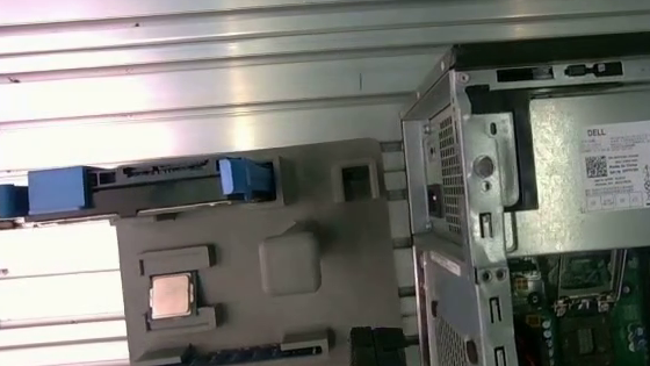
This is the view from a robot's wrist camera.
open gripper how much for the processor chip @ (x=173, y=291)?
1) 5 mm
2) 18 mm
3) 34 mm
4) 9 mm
3
